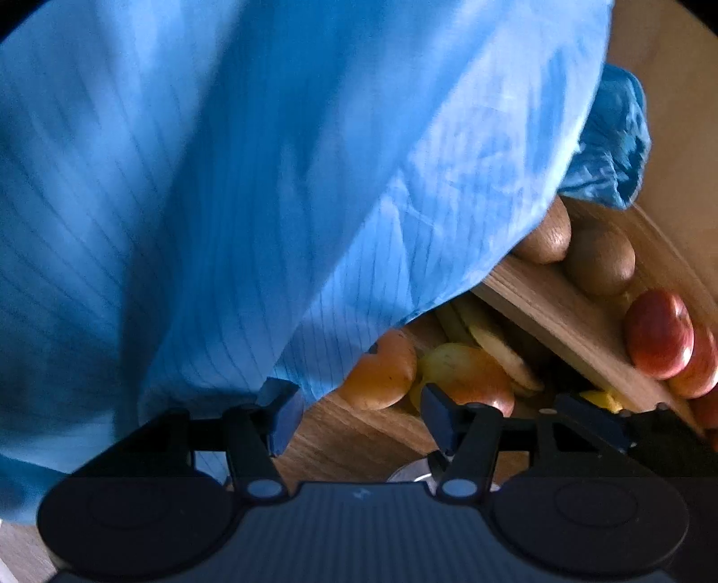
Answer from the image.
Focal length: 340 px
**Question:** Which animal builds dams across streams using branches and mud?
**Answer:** The beaver

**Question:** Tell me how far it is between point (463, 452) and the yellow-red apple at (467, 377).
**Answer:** approx. 0.103 m

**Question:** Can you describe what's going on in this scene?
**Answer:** A black gripper at the bottom of the view is close to a large piece of striped blue cloth that hides much of the scene. Behind the cloth, various fruits, some red and some yellowish or brown, rest on wooden surfaces.

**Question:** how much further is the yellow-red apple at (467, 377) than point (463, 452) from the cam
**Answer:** approx. 0.098 m

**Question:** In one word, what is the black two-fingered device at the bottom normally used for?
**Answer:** Grasping

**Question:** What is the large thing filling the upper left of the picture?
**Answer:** It is a piece of blue fabric with thin darker stripes.

